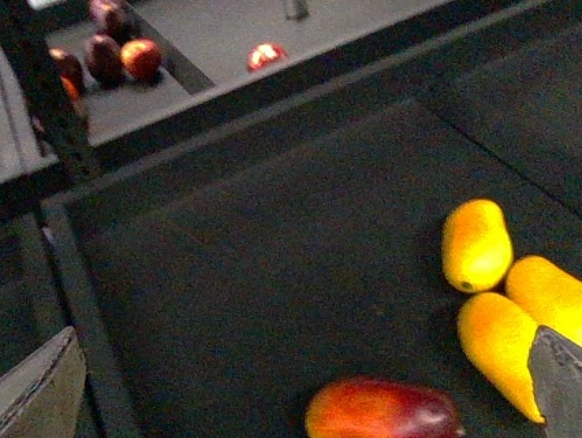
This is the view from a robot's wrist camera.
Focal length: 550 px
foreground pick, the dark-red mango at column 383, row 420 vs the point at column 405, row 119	the dark-red mango at column 383, row 420
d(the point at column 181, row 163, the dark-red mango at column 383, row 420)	45 cm
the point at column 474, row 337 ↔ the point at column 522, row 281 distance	9 cm
